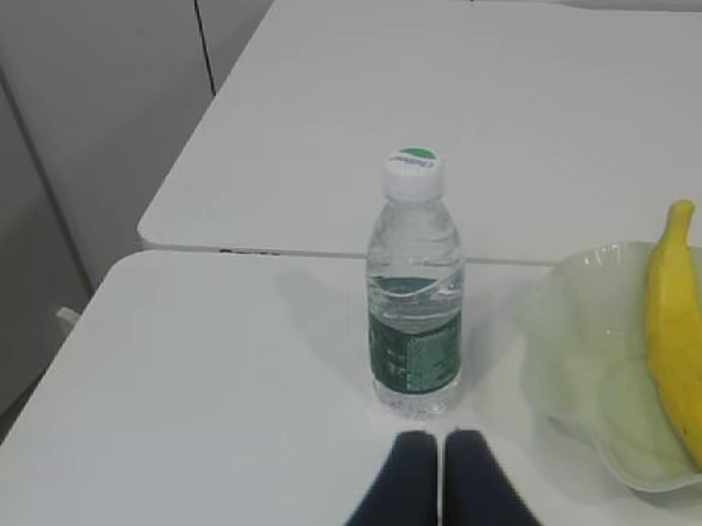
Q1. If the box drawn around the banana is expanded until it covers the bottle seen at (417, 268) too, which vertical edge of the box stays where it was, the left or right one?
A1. right

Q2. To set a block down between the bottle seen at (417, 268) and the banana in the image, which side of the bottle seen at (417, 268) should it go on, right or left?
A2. right

